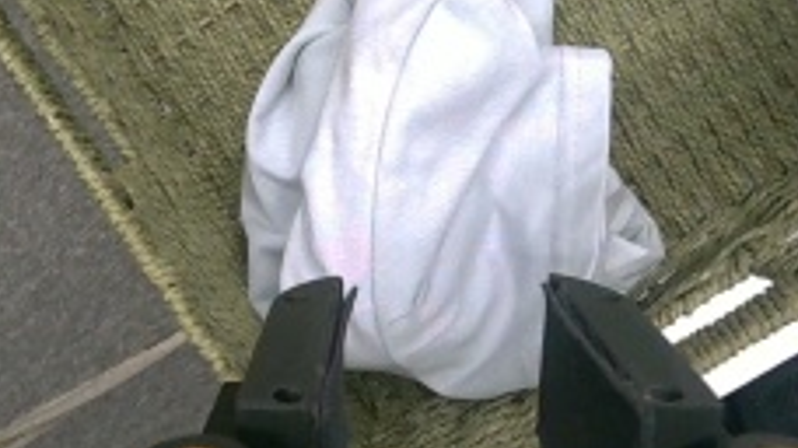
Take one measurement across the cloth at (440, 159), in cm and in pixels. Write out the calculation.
True size ≈ 17.0 cm
Endpoints: (275, 64), (645, 278)
Size in the image = √((645 − 275)² + (278 − 64)²) = 427 px
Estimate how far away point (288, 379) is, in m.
0.080
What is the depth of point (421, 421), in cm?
32.4
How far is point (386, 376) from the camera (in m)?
0.349
